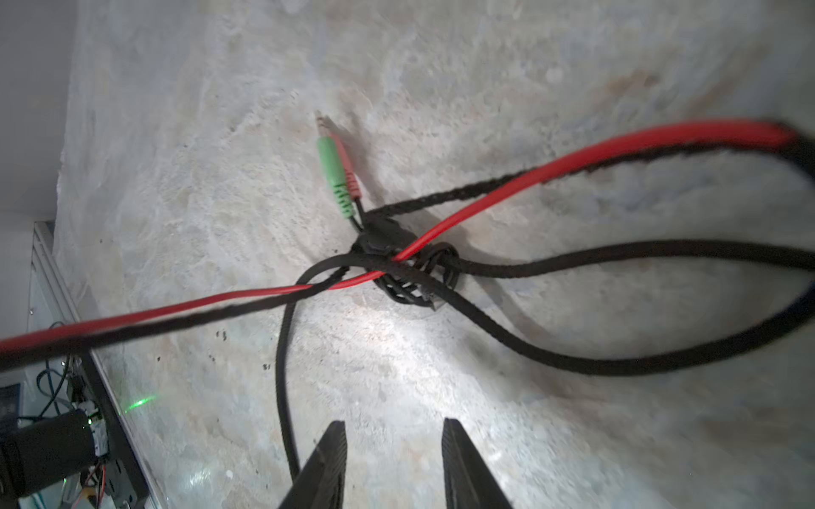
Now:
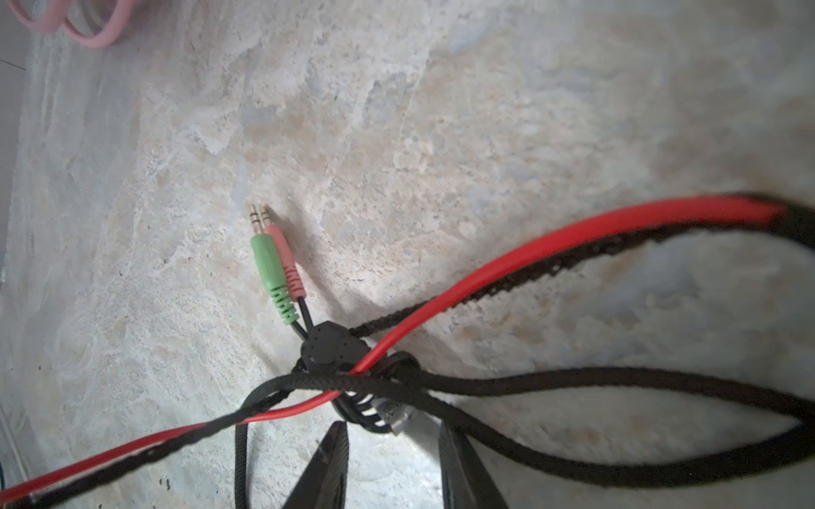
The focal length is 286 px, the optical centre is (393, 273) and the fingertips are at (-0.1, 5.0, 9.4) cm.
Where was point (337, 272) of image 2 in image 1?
[411, 128]
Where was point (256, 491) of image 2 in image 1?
[309, 336]
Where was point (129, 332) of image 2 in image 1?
[192, 201]
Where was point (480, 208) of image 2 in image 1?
[571, 52]
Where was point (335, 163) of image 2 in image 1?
[423, 15]
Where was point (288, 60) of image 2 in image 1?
out of view
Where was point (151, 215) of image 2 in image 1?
[220, 84]
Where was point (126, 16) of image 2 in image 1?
out of view
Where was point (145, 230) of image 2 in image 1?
[213, 100]
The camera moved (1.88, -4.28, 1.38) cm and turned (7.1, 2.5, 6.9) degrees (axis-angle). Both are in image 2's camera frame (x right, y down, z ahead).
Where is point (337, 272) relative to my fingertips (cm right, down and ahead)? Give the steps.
In image 1: (411, 128)
Lens distortion: small, but non-square pixels can throw off triangulation
Depth ≈ 11.6 cm
Right of the camera = (x - centre x) * depth / focal length = (337 - 393) * 11.6 / 286 = -2.3 cm
Down from the camera = (y - centre y) * depth / focal length = (272 - 273) * 11.6 / 286 = 0.0 cm
From the fingertips = (right, down, depth) - fingertips = (-2.3, 0.0, 11.6) - (-0.1, 5.0, 9.4) = (-2.2, -5.0, 2.2) cm
Between the fingers? no
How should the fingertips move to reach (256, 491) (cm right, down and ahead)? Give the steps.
In image 1: (309, 336)
Lens distortion: small, but non-square pixels can throw off triangulation
Depth ≈ 14.3 cm
Right of the camera ≈ -6.8 cm
Down from the camera ≈ 10.2 cm
From the fingertips = (right, down, depth) - fingertips = (-6.8, 10.2, 14.3) - (-0.1, 5.0, 9.4) = (-6.7, 5.2, 4.9) cm
Between the fingers? no
